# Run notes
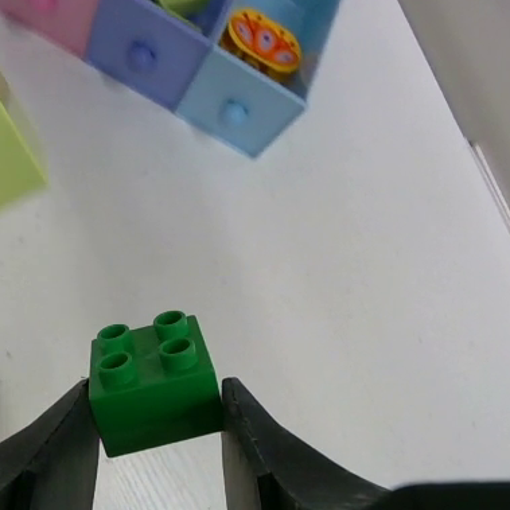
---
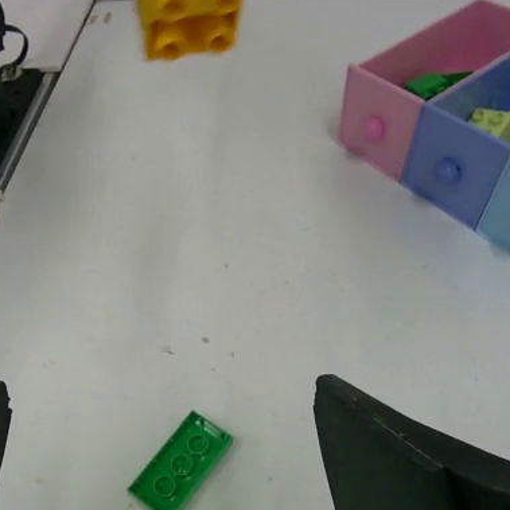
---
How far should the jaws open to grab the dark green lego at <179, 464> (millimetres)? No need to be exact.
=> 33
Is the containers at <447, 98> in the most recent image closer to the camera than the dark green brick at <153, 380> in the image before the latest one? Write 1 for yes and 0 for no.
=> 0
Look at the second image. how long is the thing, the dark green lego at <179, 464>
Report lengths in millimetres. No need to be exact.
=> 64
